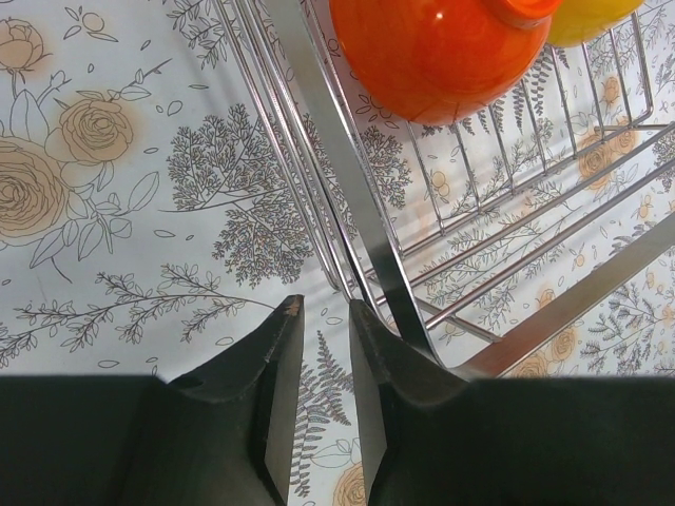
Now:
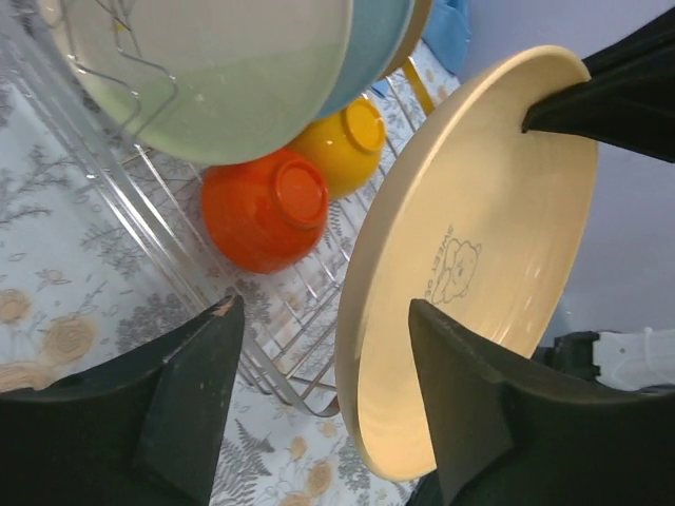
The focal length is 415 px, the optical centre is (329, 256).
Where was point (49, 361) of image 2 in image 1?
[62, 151]
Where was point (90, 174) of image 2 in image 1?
out of view
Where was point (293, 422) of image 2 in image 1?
hidden
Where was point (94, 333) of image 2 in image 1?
[137, 133]
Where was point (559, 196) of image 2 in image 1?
out of view
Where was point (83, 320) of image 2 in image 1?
[125, 109]
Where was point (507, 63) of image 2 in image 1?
out of view
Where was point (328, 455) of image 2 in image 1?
hidden
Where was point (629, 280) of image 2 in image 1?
out of view
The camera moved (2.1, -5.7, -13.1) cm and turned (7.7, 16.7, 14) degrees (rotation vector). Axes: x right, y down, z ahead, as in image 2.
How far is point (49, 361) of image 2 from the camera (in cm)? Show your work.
Same point in image 1: (62, 151)
Lens distortion: small
With the camera's turn undone = (62, 151) rotated by (-7.7, -16.7, -14) degrees = (-165, 290)
Parallax in x = -165 − 49 = -214 px
Pixels from centre = -165 − 329 = -494 px
Depth = (focal length × move right − pixels from centre × move ahead) / parallax = (415 × 2.1 − (-494) × (-13.1)) / (-214) = (871.5 − 6471.4) / (-214) = -5599.9 / (-214) = 26.2 cm
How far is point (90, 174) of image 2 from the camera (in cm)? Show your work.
Same point in image 1: out of view, so can't triangulate
Depth ≈ 29.7 cm
